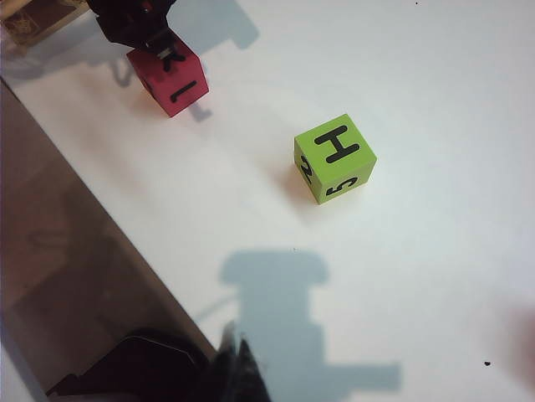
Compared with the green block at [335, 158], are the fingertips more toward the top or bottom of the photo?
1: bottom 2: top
1
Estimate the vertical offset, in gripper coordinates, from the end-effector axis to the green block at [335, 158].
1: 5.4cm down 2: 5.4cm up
1
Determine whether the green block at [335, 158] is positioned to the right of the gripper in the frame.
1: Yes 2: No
1
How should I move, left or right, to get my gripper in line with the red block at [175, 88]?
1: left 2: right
1
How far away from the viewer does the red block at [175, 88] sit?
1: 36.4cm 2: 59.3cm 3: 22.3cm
1
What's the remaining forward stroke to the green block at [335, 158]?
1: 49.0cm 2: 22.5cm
2
